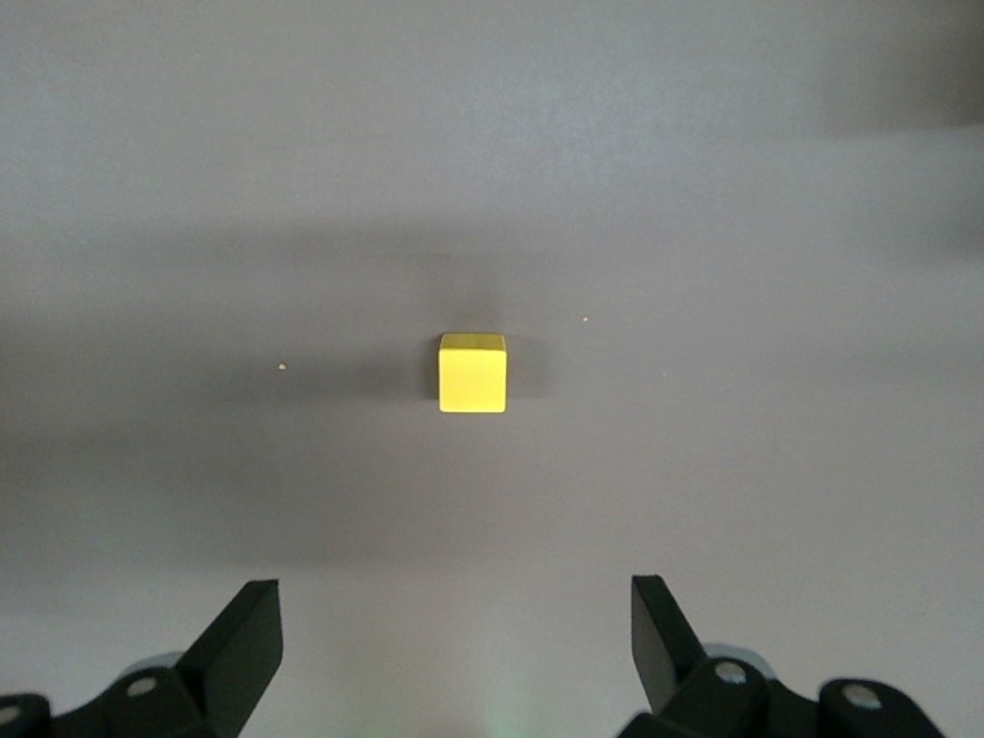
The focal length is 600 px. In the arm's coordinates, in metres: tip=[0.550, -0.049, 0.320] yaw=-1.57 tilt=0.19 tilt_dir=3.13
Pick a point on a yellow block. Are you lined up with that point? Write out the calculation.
Yellow block: pixel (469, 357)
Spot straight below the gripper: (478, 323)
Offset right in the picture ≈ -0.005 m
Offset up in the picture ≈ -0.015 m
Picture right, in the arm's axes = (cos(yaw), sin(yaw)) = (cos(-1.57), sin(-1.57)) = (0.001, -1.000)
Picture up, in the arm's axes = (-sin(yaw), cos(yaw)) = (1.000, 0.001)
Move = offset right · picture right + offset up · picture up = -0.005 · (0.001, -1.000) + (-0.015) · (1.000, 0.001) = (-0.015, 0.005) m
Target = tip + move = (0.550, -0.049) + (-0.015, 0.005) = (0.535, -0.044) m
Length of the move = √((-0.015)² + 0.005²) = 0.016 m
Lined up (within 0.02 m)? 0.016 < 0.02, so yes
